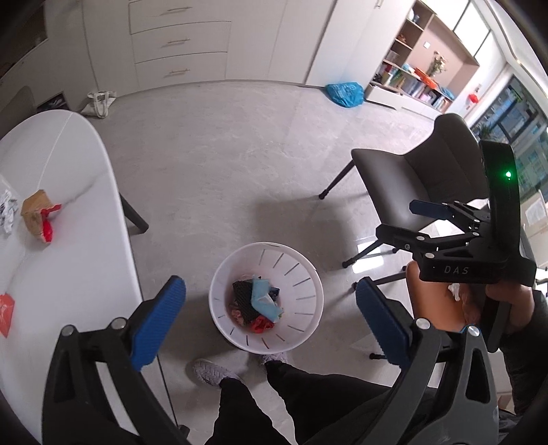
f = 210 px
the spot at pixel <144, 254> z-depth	0.889 m
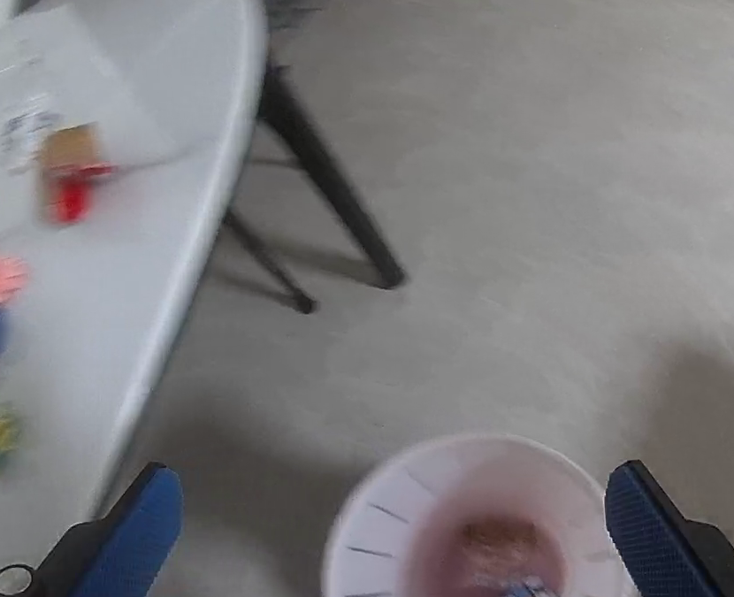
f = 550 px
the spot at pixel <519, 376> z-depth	0.986 m
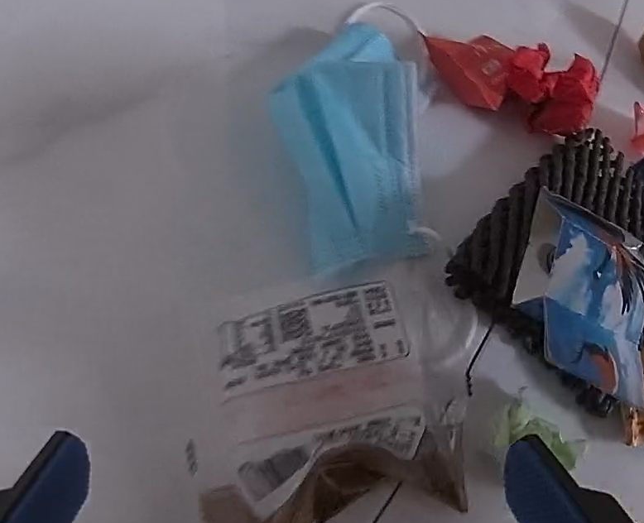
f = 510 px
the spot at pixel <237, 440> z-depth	0.144 m
